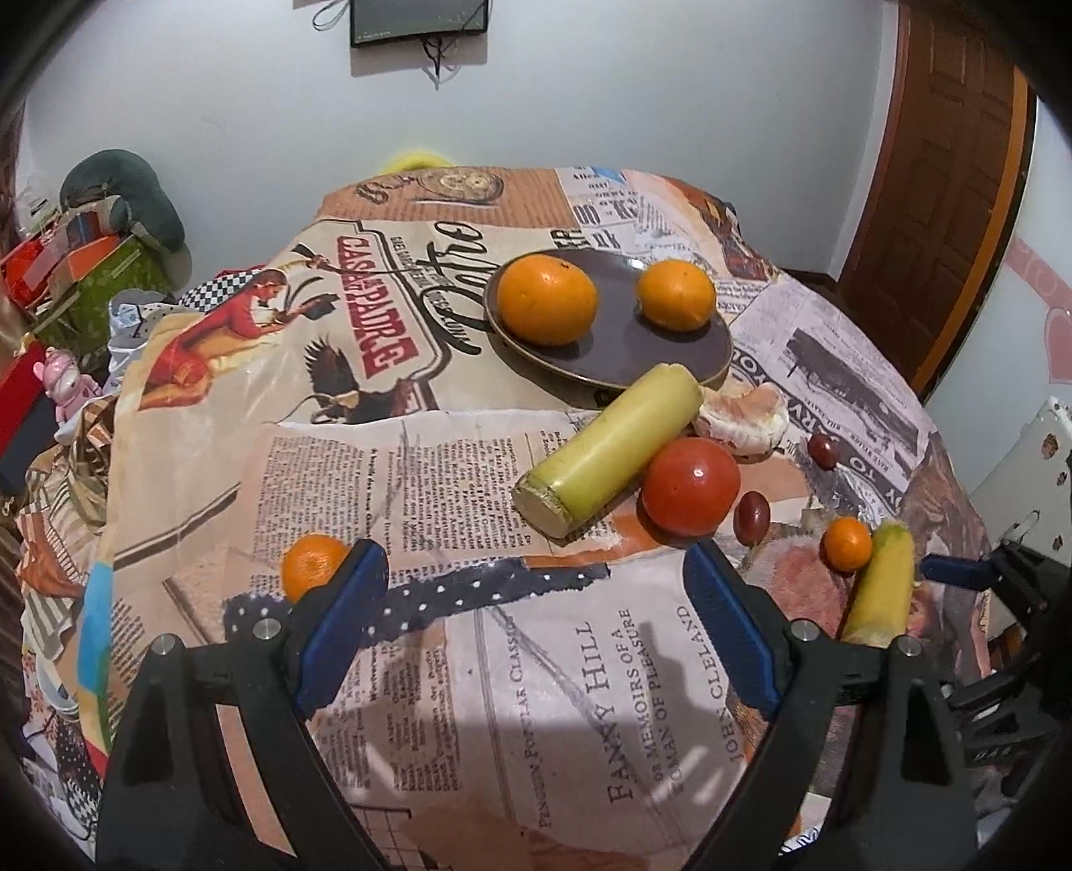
Query: Poking the smaller orange located at (310, 561) so it drifts away from the big orange located at (549, 301): right or left side, as the camera sees it?
Options: right | left
Result: right
Query: Suppose the robot is aiming for the smaller orange located at (310, 561) but is positioned above the big orange located at (549, 301) by mistake. To fix this, should it move right or left?
Options: left | right
Result: left
